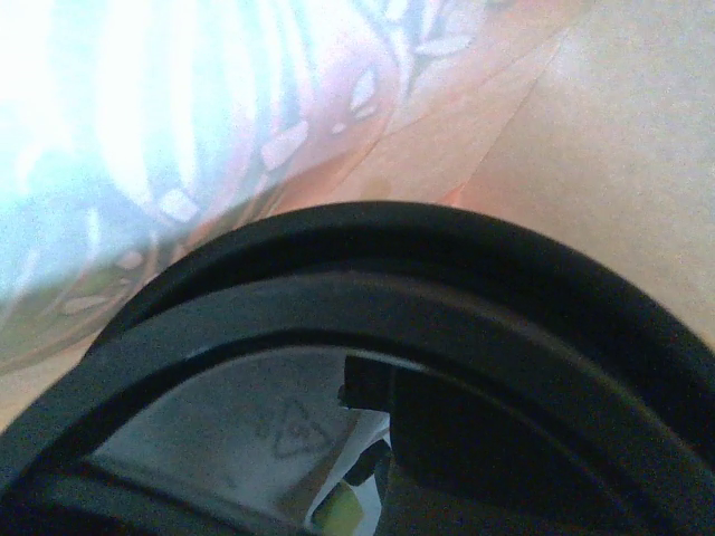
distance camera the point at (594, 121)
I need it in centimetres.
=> 13.2 cm
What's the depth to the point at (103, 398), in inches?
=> 2.3 in
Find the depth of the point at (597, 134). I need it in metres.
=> 0.132 m
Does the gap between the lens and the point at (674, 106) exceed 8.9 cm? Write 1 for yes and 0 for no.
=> 1
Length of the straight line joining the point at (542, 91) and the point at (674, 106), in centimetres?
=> 3.7 cm
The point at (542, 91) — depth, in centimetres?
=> 13.4 cm
